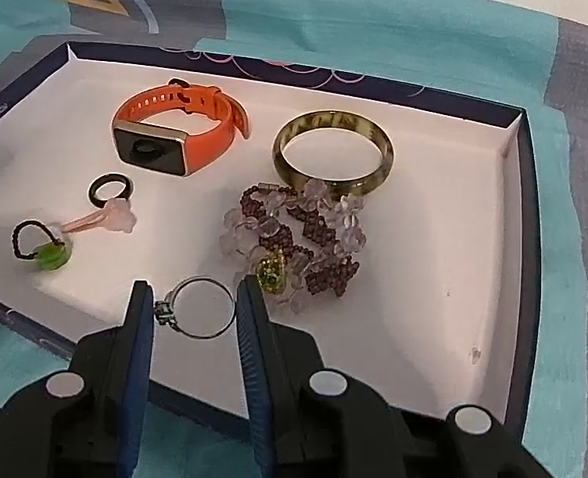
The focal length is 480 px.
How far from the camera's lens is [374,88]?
0.249m

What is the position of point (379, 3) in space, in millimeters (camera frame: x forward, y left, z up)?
(308, -67, 162)

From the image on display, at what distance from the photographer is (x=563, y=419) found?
0.157 meters

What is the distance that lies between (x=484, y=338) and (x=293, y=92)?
16.8 centimetres

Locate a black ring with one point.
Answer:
(109, 192)

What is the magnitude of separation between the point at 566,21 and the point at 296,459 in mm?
338

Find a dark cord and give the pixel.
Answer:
(45,250)

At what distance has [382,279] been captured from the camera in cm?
20.1

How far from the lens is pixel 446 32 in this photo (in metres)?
0.304

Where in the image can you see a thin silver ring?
(202, 309)

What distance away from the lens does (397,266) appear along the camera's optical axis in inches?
8.08

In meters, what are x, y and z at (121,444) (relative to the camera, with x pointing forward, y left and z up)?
(0.071, 0.027, -0.035)

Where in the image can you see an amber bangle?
(335, 152)

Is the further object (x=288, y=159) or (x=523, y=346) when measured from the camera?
(x=288, y=159)

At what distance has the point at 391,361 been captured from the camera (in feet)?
0.582

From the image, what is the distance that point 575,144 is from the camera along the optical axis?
24.6cm

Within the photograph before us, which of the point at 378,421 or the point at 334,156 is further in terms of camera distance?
the point at 334,156

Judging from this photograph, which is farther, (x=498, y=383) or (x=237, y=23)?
(x=237, y=23)

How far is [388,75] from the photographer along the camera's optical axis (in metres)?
0.319

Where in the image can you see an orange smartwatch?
(178, 129)

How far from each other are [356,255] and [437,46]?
0.191m

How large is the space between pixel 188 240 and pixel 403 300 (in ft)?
0.322
